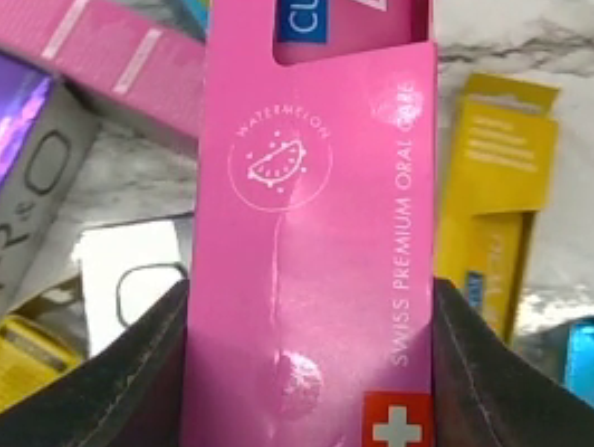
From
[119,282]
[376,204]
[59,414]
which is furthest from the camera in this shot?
[119,282]

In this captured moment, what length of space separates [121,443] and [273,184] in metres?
0.051

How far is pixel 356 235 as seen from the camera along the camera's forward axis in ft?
0.416

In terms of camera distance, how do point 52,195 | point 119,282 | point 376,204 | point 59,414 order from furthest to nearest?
point 52,195, point 119,282, point 376,204, point 59,414

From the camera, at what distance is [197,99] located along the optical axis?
0.314 meters

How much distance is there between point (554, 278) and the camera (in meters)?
0.333

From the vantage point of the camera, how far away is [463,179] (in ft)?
1.000

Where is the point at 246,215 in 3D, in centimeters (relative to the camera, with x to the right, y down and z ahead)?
(-0.7, -0.1, 12.8)

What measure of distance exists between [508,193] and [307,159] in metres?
0.189

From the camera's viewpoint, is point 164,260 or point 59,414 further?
point 164,260

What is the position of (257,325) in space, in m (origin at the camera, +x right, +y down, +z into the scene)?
(-0.005, 0.014, 0.125)

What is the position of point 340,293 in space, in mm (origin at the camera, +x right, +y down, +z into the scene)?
(6, 10, 125)

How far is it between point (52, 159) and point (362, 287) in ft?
0.744

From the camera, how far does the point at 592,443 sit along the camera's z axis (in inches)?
3.07

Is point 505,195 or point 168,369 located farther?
point 505,195

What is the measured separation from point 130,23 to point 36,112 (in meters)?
0.047

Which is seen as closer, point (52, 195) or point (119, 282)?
point (119, 282)

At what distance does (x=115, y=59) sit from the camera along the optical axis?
1.041 feet

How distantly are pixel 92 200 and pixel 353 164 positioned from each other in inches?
9.27

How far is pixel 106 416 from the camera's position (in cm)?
9.1

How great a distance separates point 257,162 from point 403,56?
0.028 metres

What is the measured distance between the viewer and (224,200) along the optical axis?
12.8cm

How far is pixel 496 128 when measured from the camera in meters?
0.308
